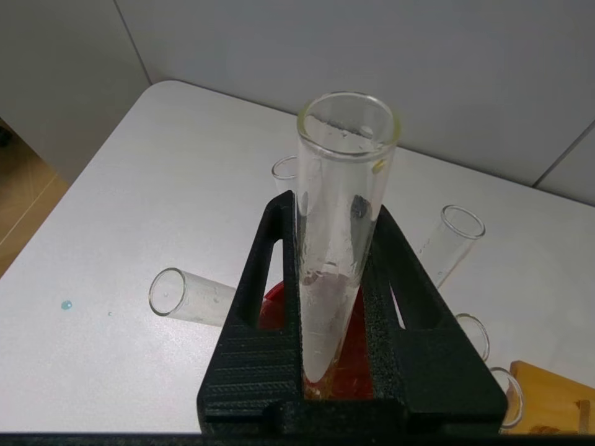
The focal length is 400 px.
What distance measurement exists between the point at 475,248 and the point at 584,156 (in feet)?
0.355

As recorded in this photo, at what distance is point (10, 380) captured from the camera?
0.288m

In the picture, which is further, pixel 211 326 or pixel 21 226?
pixel 21 226

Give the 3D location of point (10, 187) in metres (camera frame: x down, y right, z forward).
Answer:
(-0.121, -0.977, 1.327)

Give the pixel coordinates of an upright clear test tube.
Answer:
[343, 161]

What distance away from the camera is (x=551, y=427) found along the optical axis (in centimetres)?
25.5

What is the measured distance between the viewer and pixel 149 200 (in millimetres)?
358

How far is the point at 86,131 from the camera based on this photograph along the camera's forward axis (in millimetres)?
653

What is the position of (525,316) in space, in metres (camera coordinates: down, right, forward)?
(0.072, 0.175, 0.310)

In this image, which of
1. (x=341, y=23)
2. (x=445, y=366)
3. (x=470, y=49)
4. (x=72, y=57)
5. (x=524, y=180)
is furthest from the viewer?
(x=72, y=57)

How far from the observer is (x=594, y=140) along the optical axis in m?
0.298

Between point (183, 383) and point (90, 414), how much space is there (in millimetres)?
68

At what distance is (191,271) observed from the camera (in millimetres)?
327

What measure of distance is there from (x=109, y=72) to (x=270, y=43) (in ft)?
0.817

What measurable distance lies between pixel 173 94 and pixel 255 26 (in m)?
0.137

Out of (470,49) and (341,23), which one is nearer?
(470,49)

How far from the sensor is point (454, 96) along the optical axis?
31.2 centimetres

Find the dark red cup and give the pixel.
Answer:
(352, 365)

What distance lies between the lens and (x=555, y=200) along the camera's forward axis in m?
0.357
